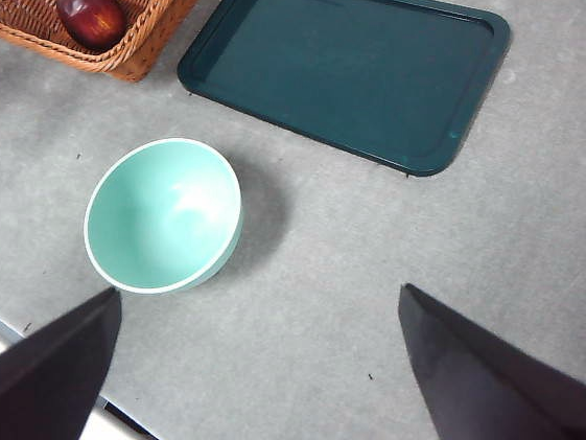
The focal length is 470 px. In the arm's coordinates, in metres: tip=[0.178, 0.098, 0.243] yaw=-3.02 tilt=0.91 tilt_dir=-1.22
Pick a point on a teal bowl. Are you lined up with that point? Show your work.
Teal bowl: pixel (164, 214)
Spot straight below the gripper: (351, 391)
Error right in the image: about -0.143 m
Error up in the image: about 0.138 m
Image right, in the arm's axes = (cos(yaw), sin(yaw)) = (cos(-3.02), sin(-3.02)) = (-0.993, -0.121)
Image up, in the arm's axes = (-sin(yaw), cos(yaw)) = (0.121, -0.993)
Move = error right * image right + error up * image up = -0.143 * (-0.993, -0.121) + 0.138 * (0.121, -0.993) = (0.159, -0.120) m
New position = tip + move = (0.178, 0.098) + (0.159, -0.120) = (0.337, -0.022) m
Distance to move = sqrt(0.159^2 + (-0.120)^2) = 0.199 m
Lined up (within 0.02 m)? 0.199 >= 0.02, so no
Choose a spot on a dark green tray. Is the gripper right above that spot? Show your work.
Dark green tray: pixel (347, 64)
Spot straight below the gripper: (351, 391)
Error right in the image: about 0.021 m
Error up in the image: about 0.265 m
Image right, in the arm's axes = (cos(yaw), sin(yaw)) = (cos(-3.02), sin(-3.02)) = (-0.993, -0.121)
Image up, in the arm's axes = (-sin(yaw), cos(yaw)) = (0.121, -0.993)
Move = error right * image right + error up * image up = 0.021 * (-0.993, -0.121) + 0.265 * (0.121, -0.993) = (0.011, -0.266) m
New position = tip + move = (0.178, 0.098) + (0.011, -0.266) = (0.189, -0.168) m
Distance to move = sqrt(0.011^2 + (-0.266)^2) = 0.266 m
Lined up (within 0.02 m)? 0.266 >= 0.02, so no
